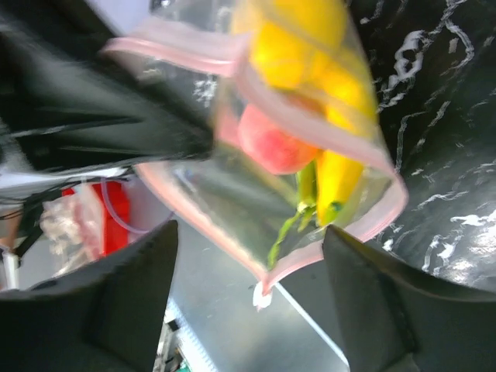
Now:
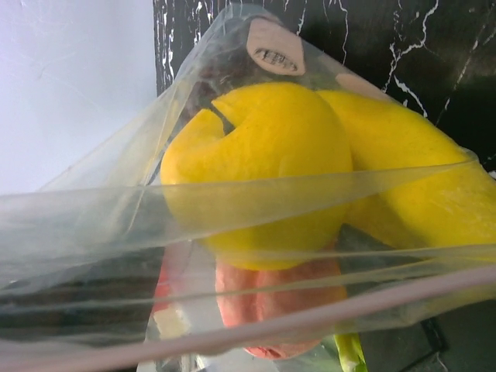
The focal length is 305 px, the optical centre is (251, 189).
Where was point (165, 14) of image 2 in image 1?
out of view
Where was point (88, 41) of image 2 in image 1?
out of view
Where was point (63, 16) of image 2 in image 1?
out of view
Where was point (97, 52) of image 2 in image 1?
out of view
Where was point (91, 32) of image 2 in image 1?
out of view
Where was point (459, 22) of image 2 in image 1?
out of view
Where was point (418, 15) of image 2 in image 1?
out of view
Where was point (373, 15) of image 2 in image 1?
out of view
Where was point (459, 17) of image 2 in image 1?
out of view
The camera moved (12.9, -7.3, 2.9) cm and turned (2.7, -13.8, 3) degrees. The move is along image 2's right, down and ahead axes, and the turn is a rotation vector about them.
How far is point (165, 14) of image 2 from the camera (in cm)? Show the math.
In image 1: out of view, so can't triangulate
Depth ≈ 52.7 cm
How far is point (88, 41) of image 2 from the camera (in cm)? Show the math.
In image 1: out of view, so can't triangulate
Depth ≈ 60.6 cm
